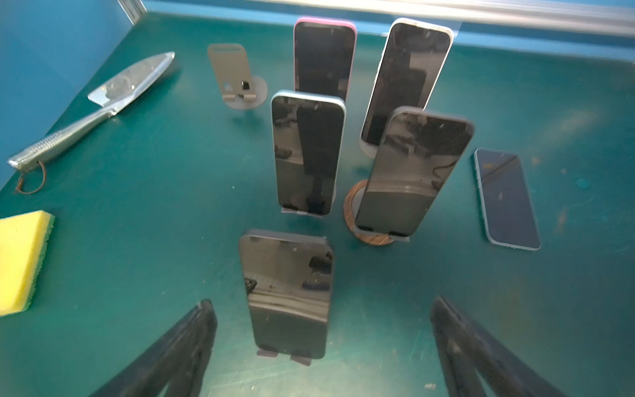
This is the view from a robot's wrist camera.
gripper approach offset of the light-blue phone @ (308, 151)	15.9cm.
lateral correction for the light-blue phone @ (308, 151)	Left by 0.9cm.
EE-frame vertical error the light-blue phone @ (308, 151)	Up by 1.0cm.
